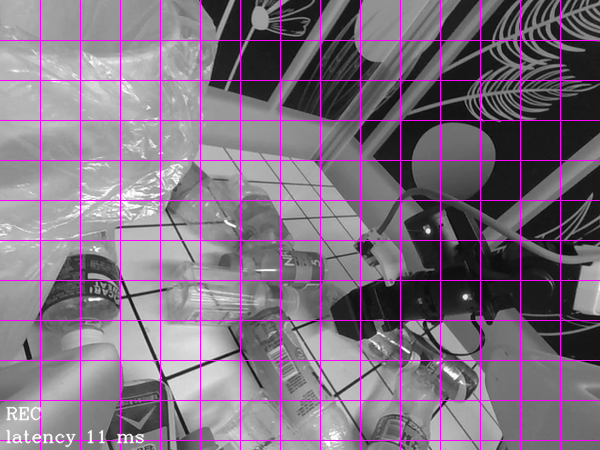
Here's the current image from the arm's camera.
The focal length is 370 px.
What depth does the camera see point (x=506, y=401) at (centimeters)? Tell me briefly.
Looking through the camera, point (x=506, y=401) is about 8.6 cm away.
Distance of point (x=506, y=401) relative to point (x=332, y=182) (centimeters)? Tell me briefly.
A straight line from point (x=332, y=182) to point (x=506, y=401) would be 93.9 cm long.
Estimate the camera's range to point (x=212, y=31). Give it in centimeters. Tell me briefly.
Along the camera's viewing axis, point (x=212, y=31) is 18.8 cm out.
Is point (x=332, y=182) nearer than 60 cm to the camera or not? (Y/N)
N
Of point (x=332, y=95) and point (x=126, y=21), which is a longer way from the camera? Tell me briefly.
Between point (x=332, y=95) and point (x=126, y=21), the greater distance from the camera belongs to point (x=332, y=95).
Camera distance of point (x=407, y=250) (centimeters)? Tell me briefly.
Point (x=407, y=250) is at a depth of 88.7 cm.
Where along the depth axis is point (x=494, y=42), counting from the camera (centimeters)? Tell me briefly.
From where the picture was taken, point (x=494, y=42) is about 74.8 cm away.
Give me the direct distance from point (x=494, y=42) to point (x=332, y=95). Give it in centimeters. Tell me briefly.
The vector from point (x=494, y=42) to point (x=332, y=95) has a length of 34.5 cm.
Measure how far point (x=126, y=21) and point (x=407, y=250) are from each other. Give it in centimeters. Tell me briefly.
Straight-line distance, point (x=126, y=21) to point (x=407, y=250): 78.2 cm.
